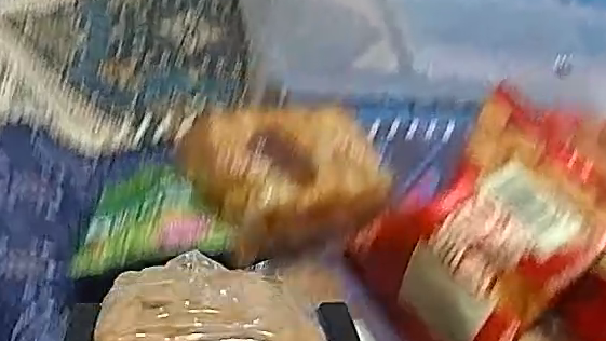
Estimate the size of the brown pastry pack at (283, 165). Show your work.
Actual size: about 5.9 cm
Opposite edges: (248, 107), (331, 244)
Size in pixels = sqrt((331 - 248)^2 + (244 - 107)^2) = 160 px
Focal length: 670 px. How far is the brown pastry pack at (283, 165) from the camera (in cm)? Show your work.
Distance = focal length * actual size / size in pixels = 670 * 5.9 / 160 = 24.7 cm
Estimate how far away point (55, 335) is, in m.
0.209
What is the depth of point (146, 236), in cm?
21.5
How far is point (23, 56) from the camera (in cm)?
32.8
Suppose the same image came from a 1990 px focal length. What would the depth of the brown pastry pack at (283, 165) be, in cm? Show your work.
Distance = focal length * actual size / size in pixels = 1990 * 5.9 / 160 = 73.4 cm
